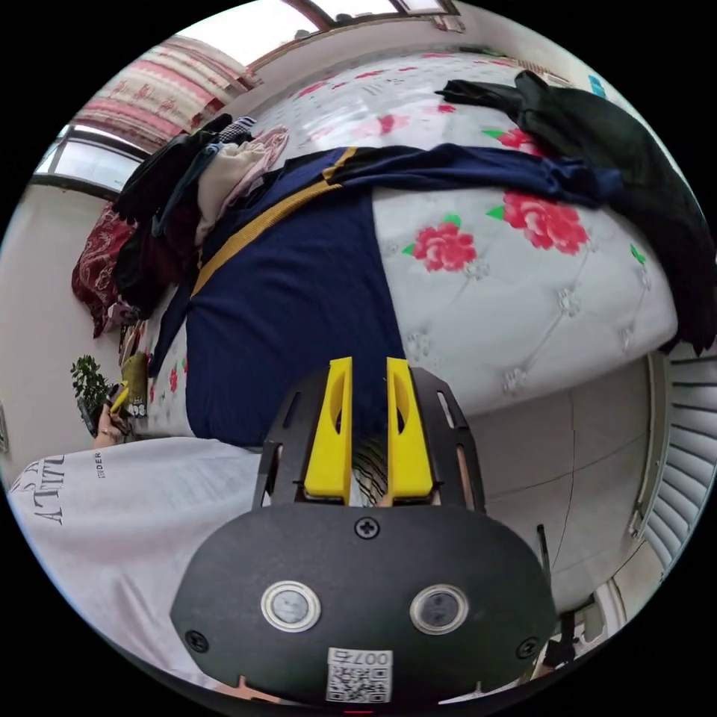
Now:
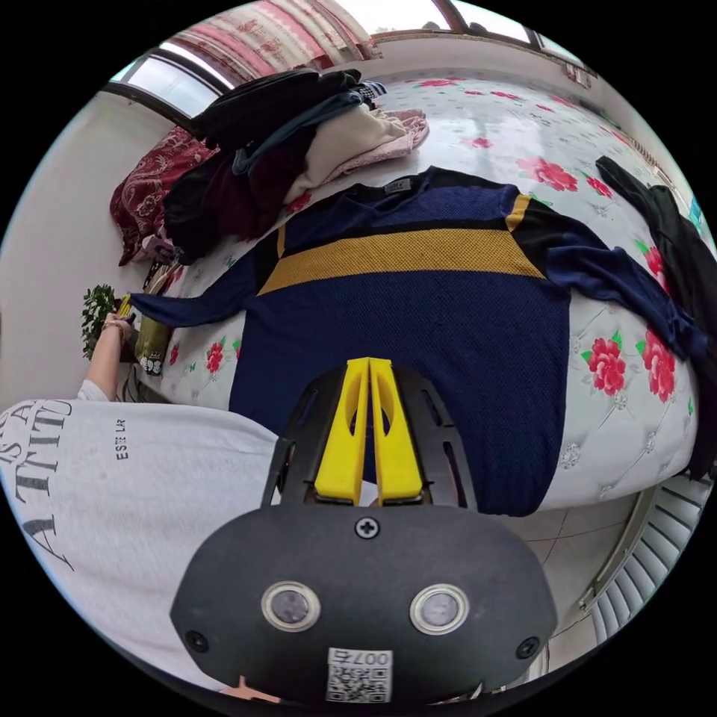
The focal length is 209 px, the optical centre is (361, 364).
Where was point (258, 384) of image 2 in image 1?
[196, 383]
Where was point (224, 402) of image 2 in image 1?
[183, 411]
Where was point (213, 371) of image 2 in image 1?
[174, 390]
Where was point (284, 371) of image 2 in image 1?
[206, 366]
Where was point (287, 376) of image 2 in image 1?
[208, 368]
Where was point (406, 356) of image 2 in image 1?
[261, 319]
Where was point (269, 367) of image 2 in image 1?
[199, 367]
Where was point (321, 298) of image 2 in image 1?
[217, 305]
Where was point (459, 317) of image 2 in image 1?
[288, 275]
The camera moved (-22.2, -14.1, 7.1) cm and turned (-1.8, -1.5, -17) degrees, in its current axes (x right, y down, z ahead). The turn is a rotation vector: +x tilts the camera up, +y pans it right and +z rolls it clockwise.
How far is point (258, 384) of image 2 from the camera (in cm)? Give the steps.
Same point in image 1: (196, 383)
Lens distortion: too large to triangulate
Estimated depth ≈ 43.2 cm
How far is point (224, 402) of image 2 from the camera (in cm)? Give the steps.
Same point in image 1: (183, 411)
Lens distortion: too large to triangulate
Estimated depth ≈ 48.1 cm
